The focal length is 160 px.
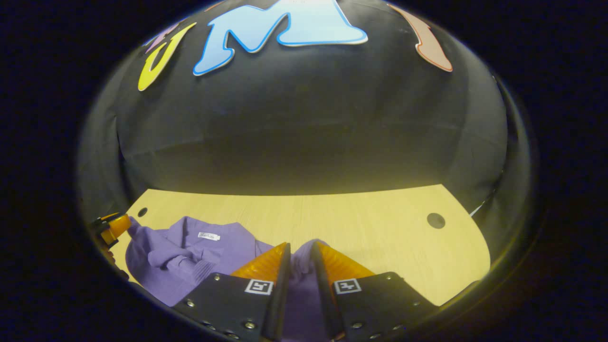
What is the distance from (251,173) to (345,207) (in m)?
0.22

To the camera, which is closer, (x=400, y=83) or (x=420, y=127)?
(x=400, y=83)

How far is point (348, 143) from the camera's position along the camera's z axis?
27.0 cm

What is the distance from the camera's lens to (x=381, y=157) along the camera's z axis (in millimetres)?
284

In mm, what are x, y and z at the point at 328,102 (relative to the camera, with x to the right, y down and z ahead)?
(40, -137, 227)

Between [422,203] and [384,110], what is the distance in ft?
0.83

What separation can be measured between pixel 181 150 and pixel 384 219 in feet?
1.70

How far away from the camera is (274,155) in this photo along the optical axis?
0.30 metres

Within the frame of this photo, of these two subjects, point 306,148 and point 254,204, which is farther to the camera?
point 254,204

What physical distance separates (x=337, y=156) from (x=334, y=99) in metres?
0.12

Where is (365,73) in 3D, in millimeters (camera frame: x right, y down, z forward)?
(103, -193, 187)

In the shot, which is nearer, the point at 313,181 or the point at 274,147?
the point at 274,147

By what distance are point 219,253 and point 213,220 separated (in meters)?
0.11

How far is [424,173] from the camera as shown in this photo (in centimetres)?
30.1

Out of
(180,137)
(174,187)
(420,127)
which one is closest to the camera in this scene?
(420,127)

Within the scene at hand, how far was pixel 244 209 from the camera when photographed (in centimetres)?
32.5

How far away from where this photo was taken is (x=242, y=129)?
0.27 meters

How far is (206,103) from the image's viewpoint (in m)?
0.23

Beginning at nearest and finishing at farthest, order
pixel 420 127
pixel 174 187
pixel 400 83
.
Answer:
pixel 400 83, pixel 420 127, pixel 174 187

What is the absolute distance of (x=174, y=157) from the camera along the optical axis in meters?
0.31

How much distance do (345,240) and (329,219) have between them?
60mm

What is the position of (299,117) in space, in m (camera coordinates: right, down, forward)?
(-0.009, -0.113, 0.246)

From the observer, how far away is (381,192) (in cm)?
33.4
